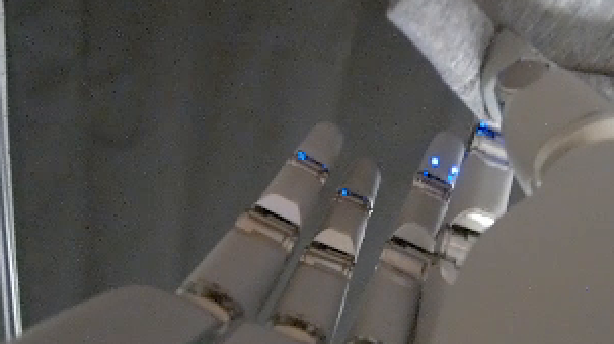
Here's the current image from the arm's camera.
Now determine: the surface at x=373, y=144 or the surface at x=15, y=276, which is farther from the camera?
surface at x=15, y=276
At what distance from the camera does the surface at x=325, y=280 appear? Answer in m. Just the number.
0.119
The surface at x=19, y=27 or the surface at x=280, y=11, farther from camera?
surface at x=19, y=27
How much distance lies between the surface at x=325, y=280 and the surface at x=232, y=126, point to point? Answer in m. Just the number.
0.291
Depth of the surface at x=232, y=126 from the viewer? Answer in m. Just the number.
0.398
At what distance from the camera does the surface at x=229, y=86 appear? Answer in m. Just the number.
0.389
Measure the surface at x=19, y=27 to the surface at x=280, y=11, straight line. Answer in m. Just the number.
0.205
